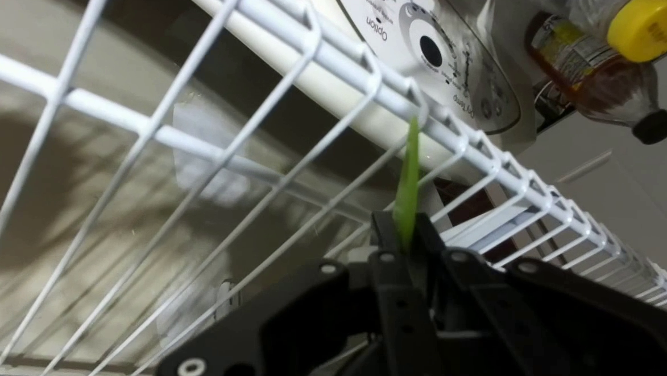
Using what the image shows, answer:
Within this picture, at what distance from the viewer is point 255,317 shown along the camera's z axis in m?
0.099

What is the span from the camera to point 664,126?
1.240ft

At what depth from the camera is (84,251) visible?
37.4 cm

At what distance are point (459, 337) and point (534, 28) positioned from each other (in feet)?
1.575

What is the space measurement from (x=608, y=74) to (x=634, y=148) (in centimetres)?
160.6

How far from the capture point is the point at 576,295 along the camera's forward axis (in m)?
0.108

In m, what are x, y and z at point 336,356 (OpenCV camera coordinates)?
(0.001, 0.050, 0.124)

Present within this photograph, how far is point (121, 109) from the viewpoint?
0.121m

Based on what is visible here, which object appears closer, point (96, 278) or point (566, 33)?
point (96, 278)

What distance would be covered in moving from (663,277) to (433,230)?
0.893ft

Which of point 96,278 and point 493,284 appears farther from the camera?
point 96,278

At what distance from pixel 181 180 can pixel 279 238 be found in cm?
14.8

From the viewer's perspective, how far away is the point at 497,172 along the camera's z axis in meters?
0.177

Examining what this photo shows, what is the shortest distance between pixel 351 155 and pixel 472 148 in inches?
25.79

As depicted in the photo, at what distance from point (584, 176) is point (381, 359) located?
1983mm

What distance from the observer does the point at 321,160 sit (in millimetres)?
737

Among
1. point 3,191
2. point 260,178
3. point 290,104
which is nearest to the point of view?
point 260,178

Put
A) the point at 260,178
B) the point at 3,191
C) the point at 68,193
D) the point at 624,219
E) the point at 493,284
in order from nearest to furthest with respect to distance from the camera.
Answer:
the point at 493,284 < the point at 260,178 < the point at 3,191 < the point at 68,193 < the point at 624,219

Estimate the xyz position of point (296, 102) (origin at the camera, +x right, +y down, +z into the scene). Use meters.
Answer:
(-0.071, -0.164, 0.801)

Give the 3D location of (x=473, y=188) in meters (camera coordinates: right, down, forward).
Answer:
(0.061, 0.000, 0.183)

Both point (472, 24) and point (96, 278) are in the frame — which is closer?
point (96, 278)

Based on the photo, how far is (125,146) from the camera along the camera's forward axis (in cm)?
47.4

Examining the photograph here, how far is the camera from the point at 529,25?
48.1 centimetres
